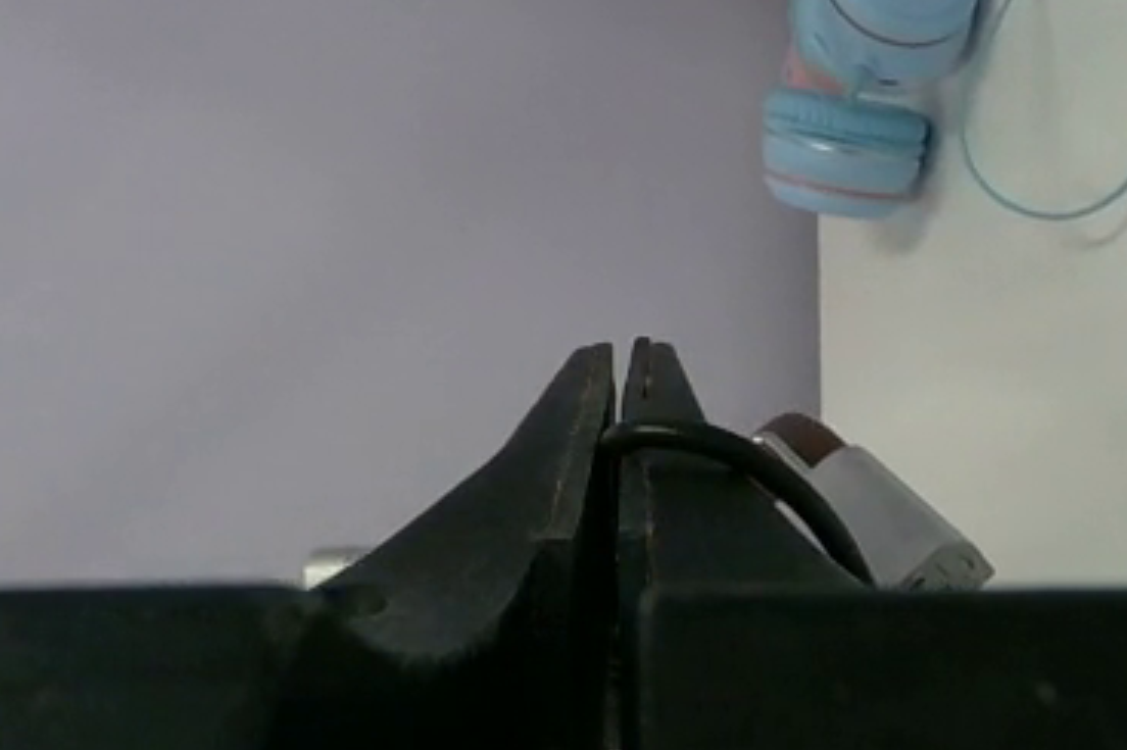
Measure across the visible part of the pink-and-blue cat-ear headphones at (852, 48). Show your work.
Real size ≈ 6.8 cm
Endpoints: (796, 34), (947, 72)
Size in the image = √((947 − 796)² + (72 − 34)²) = 156 px
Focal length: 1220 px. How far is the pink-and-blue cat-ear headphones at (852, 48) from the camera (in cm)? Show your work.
Distance from the camera = focal length × real size ÷ size in the image = 1220 × 6.8 ÷ 156 = 53.2 cm
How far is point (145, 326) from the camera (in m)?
0.69
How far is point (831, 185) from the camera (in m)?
0.56
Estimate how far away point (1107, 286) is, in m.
0.44
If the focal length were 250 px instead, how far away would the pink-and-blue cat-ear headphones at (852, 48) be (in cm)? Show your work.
Distance from the camera = focal length × real size ÷ size in the image = 250 × 6.8 ÷ 156 = 10.9 cm
